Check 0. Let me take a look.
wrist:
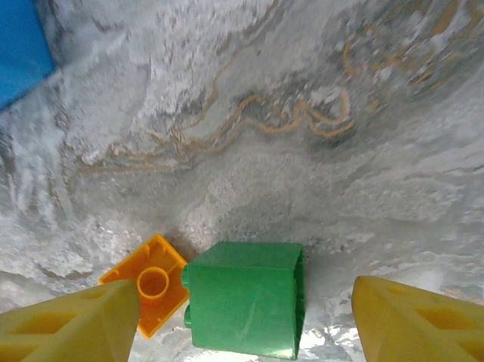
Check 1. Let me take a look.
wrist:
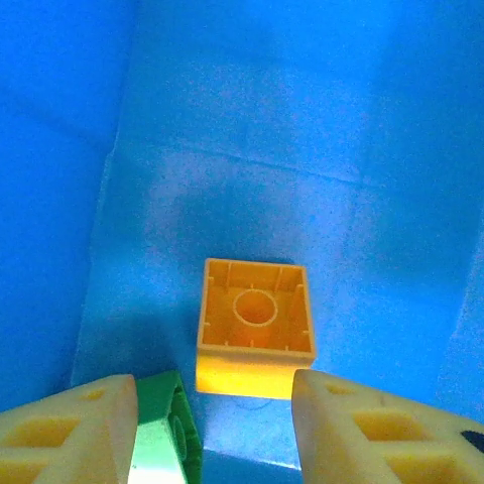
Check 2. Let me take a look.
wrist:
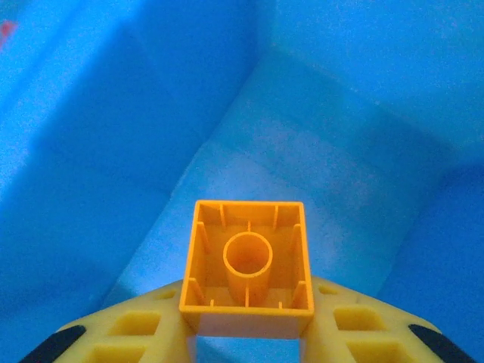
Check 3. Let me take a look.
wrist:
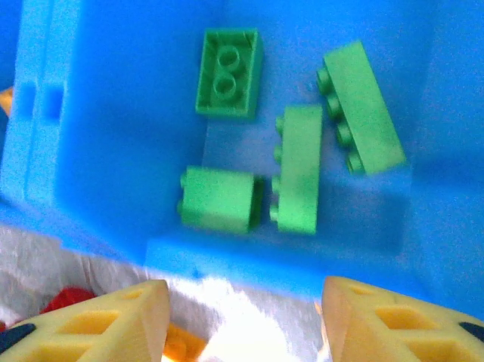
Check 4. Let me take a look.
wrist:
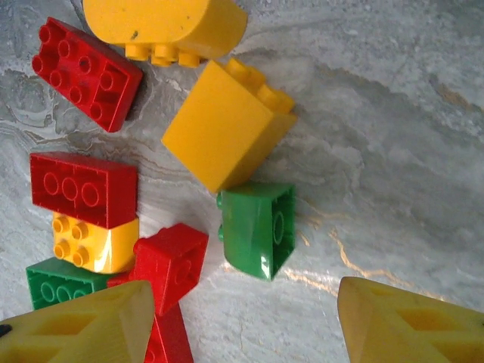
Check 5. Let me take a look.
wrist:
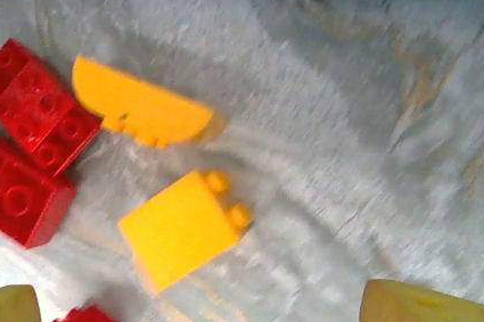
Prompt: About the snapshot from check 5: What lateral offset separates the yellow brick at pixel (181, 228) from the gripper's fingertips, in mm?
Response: Should be 6 millimeters left.

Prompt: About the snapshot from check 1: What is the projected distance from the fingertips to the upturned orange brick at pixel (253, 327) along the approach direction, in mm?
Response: Approx. 24 millimeters.

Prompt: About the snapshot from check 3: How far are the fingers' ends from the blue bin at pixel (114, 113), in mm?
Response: 81 millimeters away.

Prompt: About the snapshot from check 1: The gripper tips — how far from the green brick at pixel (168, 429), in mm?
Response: 23 millimeters from the fingertips.

